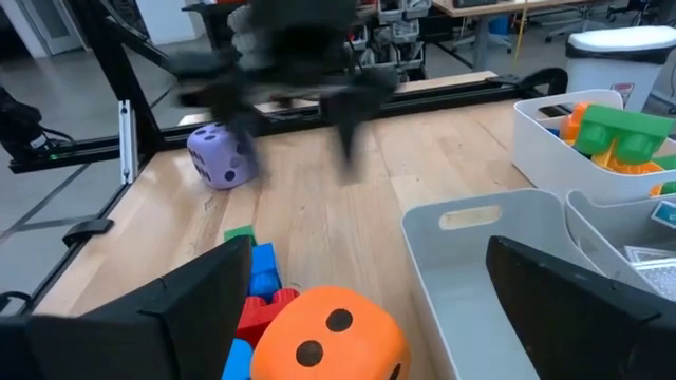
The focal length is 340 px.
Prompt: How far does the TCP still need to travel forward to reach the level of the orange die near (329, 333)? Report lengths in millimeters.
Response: 71 mm

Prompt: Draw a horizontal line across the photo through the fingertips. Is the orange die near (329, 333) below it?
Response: yes

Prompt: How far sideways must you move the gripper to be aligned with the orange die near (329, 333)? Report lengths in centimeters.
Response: 1.7 cm left

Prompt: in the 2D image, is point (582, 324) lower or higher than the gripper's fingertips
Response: lower

